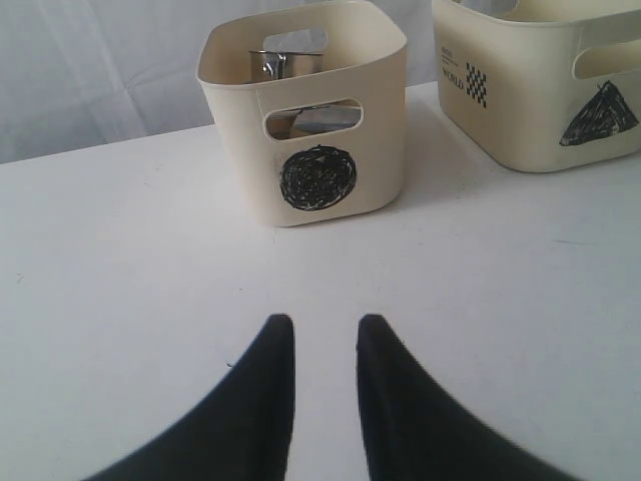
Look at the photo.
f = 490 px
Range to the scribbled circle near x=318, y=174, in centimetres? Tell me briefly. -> The scribbled circle near x=318, y=174 is at a depth of 45cm.
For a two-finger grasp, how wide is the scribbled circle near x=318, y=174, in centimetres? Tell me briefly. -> A grasp on the scribbled circle near x=318, y=174 requires a jaw opening of about 7cm.
